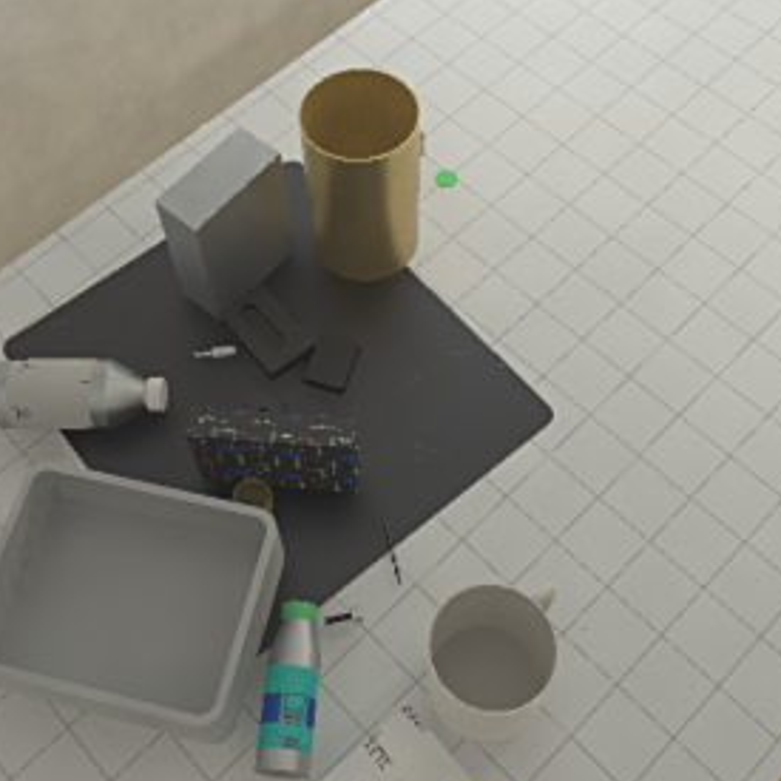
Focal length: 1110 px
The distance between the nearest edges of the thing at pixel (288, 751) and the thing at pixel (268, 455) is 11 centimeters.
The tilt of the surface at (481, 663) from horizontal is 0 degrees.
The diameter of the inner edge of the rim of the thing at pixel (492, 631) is 9 centimeters.
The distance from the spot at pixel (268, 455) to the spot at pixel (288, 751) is 24 centimeters.
